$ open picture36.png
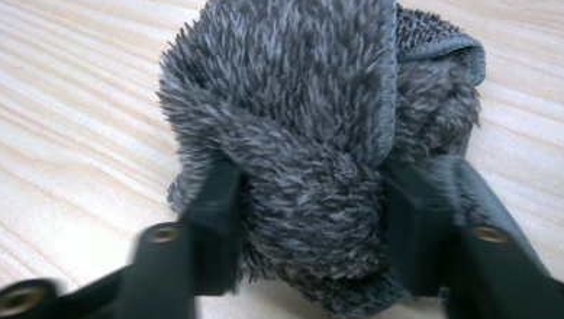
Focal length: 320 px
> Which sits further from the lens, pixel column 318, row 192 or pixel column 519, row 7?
pixel column 519, row 7
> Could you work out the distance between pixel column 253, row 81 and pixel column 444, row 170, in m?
0.062 m
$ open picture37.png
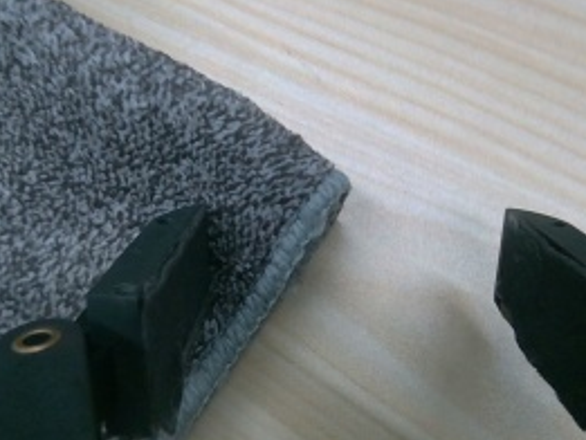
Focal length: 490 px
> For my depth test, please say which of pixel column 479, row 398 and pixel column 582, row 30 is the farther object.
pixel column 582, row 30
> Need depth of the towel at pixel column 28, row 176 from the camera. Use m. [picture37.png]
0.109 m
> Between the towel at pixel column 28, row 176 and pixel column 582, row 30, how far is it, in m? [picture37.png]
0.161 m
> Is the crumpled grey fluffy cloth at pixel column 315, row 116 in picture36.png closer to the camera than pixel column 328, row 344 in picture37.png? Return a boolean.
true
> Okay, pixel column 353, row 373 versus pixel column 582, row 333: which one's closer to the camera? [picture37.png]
pixel column 582, row 333
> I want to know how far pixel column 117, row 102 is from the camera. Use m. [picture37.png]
0.116 m
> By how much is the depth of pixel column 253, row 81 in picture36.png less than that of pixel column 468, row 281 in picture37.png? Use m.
0.029 m
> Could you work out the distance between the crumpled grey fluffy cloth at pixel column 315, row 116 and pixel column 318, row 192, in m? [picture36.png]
0.020 m
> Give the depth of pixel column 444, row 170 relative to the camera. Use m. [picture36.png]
0.094 m
